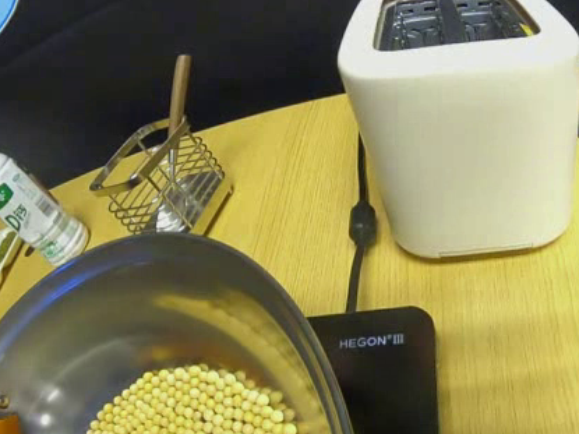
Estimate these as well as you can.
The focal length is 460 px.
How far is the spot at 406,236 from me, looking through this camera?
It's about 303 mm away.
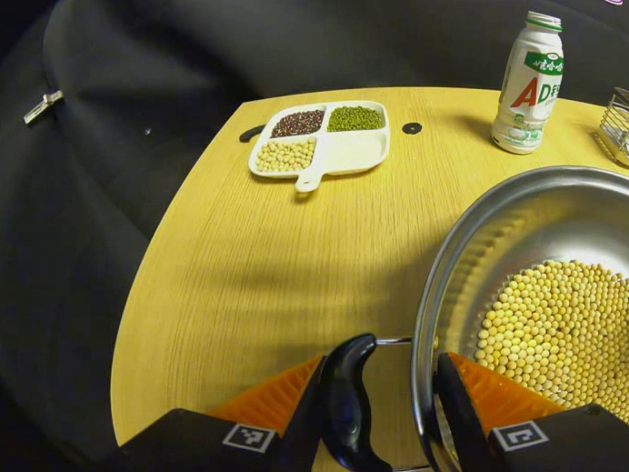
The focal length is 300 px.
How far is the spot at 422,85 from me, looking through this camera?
It's about 471 mm away.
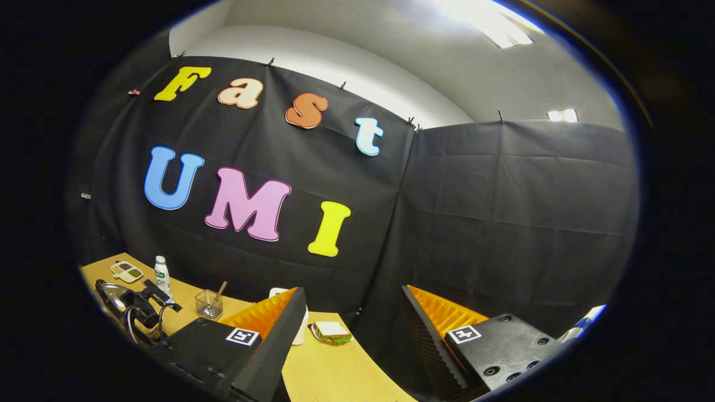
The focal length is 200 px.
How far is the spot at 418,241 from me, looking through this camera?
It's about 1008 mm away.
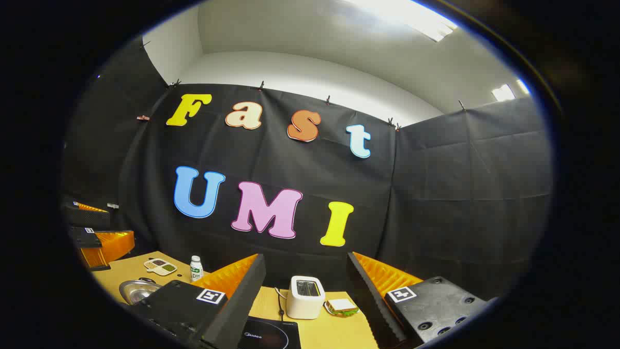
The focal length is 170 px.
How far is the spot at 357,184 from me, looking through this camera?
It's about 1121 mm away.
